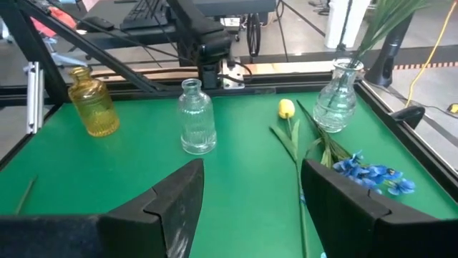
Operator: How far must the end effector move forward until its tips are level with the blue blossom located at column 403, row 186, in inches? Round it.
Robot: 7
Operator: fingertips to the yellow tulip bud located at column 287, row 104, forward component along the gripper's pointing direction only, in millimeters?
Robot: 376
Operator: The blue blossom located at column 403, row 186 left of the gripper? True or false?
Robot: false
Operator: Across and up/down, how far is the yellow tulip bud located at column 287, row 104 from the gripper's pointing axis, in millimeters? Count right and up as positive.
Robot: [104, -64]
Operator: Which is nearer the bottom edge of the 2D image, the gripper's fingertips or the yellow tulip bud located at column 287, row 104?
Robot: the gripper's fingertips
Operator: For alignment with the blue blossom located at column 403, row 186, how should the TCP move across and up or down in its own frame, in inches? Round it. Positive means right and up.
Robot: [9, -5]
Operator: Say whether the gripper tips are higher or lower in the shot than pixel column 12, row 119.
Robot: lower
